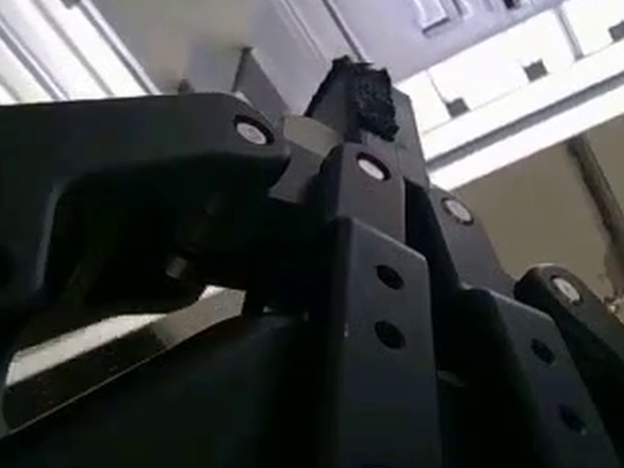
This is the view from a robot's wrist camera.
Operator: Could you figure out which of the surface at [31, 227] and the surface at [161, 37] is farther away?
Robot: the surface at [161, 37]
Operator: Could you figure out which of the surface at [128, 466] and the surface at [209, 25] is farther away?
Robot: the surface at [209, 25]
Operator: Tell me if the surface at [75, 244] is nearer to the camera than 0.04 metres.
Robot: no
